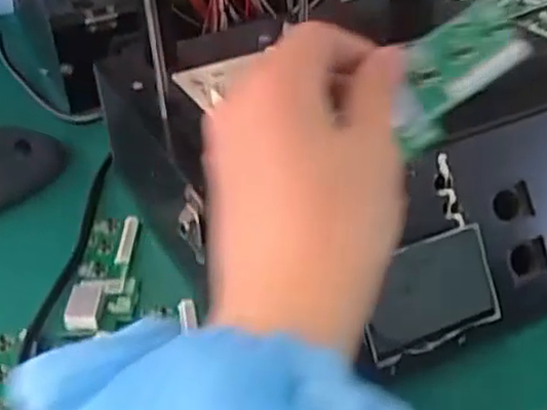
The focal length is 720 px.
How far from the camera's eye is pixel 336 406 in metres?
0.18

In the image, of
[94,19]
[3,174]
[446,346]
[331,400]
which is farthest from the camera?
[94,19]

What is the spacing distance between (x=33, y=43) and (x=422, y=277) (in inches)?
20.17

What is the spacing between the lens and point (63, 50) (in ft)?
1.88

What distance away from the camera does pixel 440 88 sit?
0.30m

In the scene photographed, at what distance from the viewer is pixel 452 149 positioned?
36.6cm

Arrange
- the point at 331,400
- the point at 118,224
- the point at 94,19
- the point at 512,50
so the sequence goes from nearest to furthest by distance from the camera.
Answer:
1. the point at 331,400
2. the point at 512,50
3. the point at 118,224
4. the point at 94,19

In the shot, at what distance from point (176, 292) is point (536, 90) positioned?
8.90 inches

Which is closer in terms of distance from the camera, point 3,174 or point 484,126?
point 484,126

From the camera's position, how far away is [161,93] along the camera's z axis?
39.7 cm

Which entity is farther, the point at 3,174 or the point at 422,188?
the point at 3,174

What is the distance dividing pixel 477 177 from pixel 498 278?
0.170 ft

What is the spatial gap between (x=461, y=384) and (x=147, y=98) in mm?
242

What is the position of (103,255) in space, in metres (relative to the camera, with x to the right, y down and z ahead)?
(-0.103, 0.031, 0.430)

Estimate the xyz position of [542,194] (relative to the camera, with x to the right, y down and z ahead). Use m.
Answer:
(0.141, -0.006, 0.384)

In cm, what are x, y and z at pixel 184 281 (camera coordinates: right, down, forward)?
(-5.1, 4.4, 41.1)

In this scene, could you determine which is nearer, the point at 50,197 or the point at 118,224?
the point at 118,224

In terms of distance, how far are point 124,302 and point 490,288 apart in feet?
0.64

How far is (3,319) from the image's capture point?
0.39 m

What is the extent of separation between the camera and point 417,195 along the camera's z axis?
0.36 m

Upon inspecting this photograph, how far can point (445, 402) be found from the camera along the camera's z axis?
338mm

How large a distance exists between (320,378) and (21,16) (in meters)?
0.64

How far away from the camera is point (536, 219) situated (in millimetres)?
382
